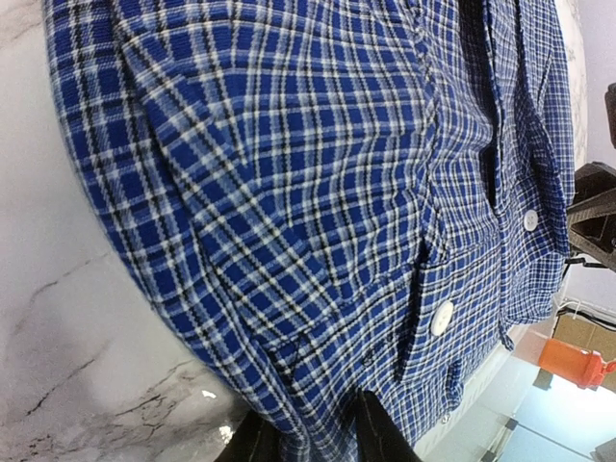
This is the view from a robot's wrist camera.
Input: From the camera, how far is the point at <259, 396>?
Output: Somewhere near 2.7 inches.
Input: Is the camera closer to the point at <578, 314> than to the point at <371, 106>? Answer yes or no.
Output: No.
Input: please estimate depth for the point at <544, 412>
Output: About 81.9 inches from the camera.
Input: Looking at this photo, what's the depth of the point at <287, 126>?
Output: Roughly 2.5 inches from the viewpoint.
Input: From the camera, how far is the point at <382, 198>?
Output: 3.1 inches or so.
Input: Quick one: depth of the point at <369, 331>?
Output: It's 3.4 inches away.
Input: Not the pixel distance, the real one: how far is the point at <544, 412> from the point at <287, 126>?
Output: roughly 128.6 inches
